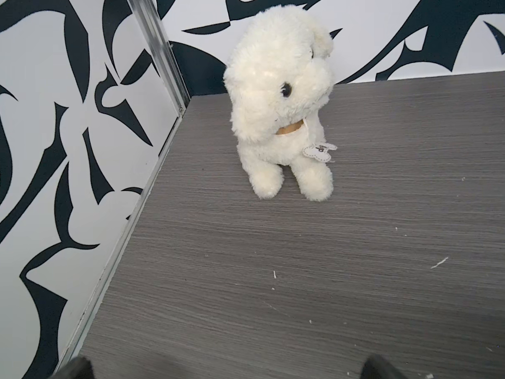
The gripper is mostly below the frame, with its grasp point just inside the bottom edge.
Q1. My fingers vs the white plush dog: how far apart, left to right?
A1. 6.2 cm right.

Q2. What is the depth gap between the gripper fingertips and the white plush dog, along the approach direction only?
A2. About 24.7 cm.

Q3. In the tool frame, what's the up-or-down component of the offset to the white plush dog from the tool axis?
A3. 5.3 cm up.

